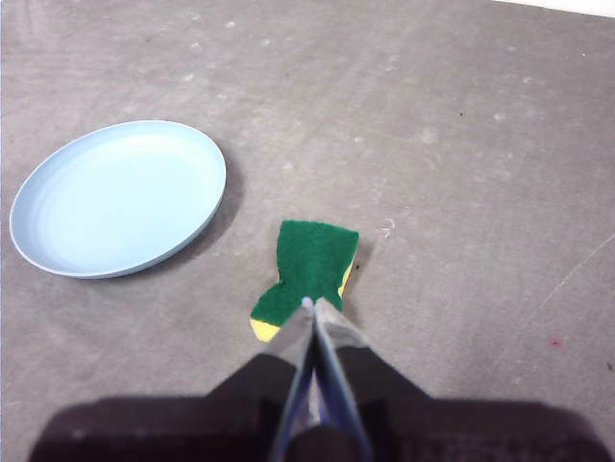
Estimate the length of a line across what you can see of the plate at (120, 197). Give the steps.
Real span ≈ 20.1 cm
Edge pixels: (11, 236), (225, 164)
Span in pixels = √((225 - 11)² + (236 - 164)²) = 226 px
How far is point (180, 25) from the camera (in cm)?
66.9
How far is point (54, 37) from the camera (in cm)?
66.9
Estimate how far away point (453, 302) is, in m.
0.350
